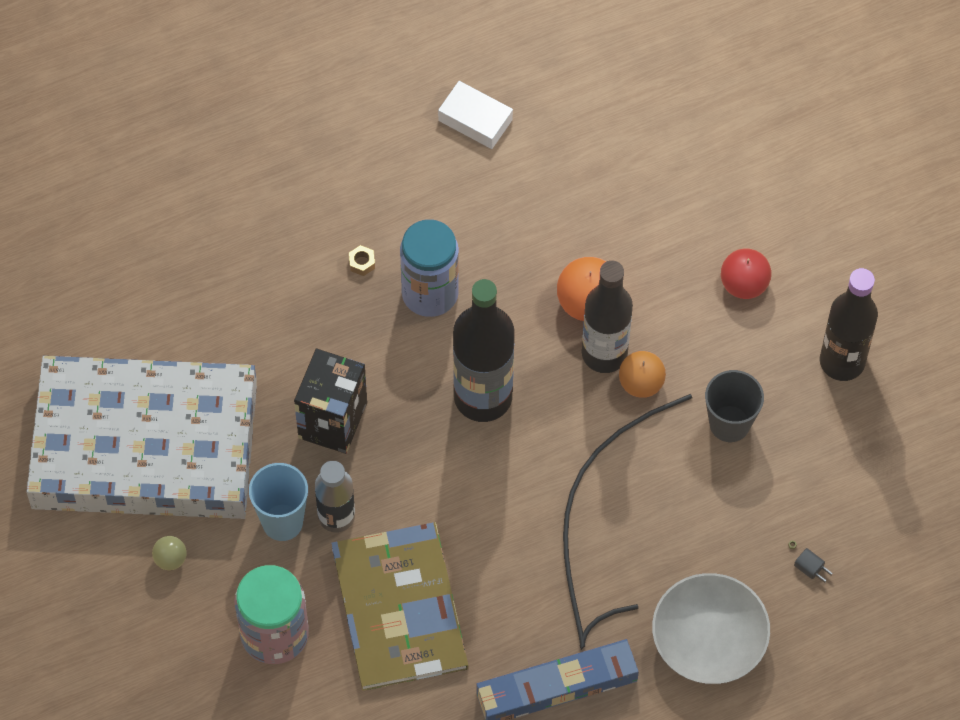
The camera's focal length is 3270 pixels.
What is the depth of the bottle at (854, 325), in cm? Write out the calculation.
Real size ≈ 5.9 cm
Edge pixels: (828, 318), (873, 330)
Apparent size = sqrt((873 - 828)^2 + (330 - 318)^2) = 47 px
Depth = focal length * real size / apparent size = 3270 * 5.9 / 47 = 410.5 cm
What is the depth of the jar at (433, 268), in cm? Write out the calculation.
Real size ≈ 7.3 cm
Edge pixels: (401, 268), (458, 268)
Apparent size = 458 - 401 = 57 px
Depth = focal length * real size / apparent size = 3270 * 7.3 / 57 = 418.8 cm
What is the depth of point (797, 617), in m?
4.079
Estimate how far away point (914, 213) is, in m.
4.325
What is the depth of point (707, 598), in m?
4.078
